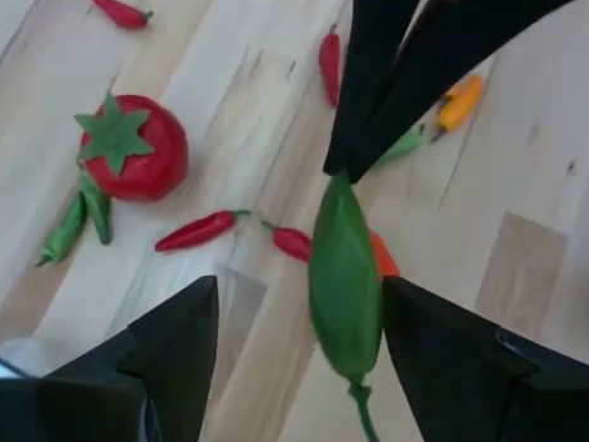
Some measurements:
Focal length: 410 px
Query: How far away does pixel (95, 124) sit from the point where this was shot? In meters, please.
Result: around 0.228 meters
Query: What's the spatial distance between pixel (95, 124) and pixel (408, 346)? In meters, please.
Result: around 0.212 meters
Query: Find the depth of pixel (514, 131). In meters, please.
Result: around 0.312 meters
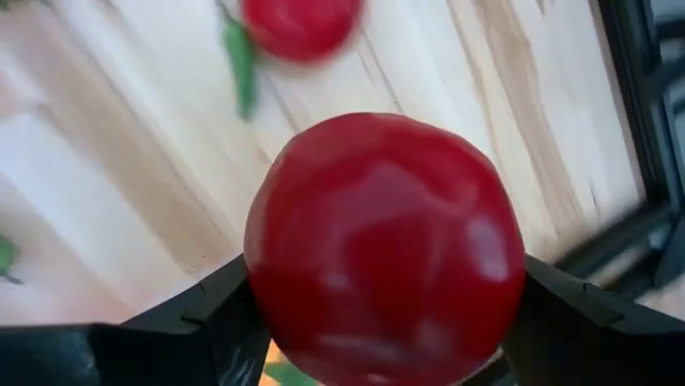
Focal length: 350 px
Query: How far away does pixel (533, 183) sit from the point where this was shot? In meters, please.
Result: around 0.285 meters
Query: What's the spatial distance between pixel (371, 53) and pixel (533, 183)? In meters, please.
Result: around 0.170 meters
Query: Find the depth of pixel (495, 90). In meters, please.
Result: around 0.257 meters
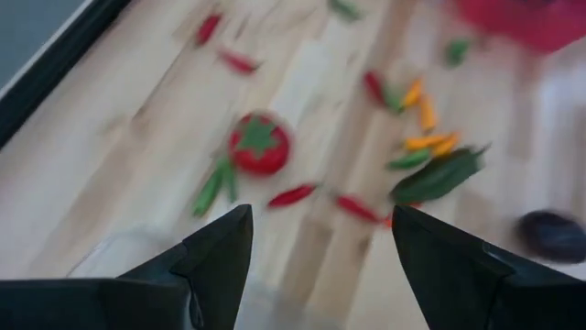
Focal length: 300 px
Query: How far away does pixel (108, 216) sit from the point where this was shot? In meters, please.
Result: around 0.303 meters
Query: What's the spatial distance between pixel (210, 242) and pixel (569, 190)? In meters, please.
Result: around 0.502 meters
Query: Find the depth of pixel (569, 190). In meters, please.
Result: around 0.394 meters
